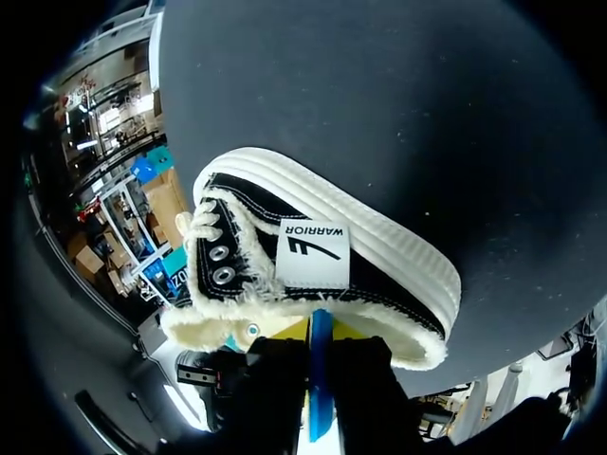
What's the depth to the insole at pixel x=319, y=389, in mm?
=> Around 64mm
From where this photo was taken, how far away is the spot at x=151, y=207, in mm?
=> Around 611mm
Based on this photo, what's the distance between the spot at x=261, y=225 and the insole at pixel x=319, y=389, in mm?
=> Around 90mm
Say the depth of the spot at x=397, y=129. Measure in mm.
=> Around 80mm
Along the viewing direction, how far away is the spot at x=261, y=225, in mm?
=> Around 112mm
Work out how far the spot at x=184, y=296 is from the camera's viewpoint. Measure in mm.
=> Around 80mm
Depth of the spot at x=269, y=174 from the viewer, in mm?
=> Around 126mm
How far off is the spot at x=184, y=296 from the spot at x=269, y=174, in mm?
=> Around 92mm
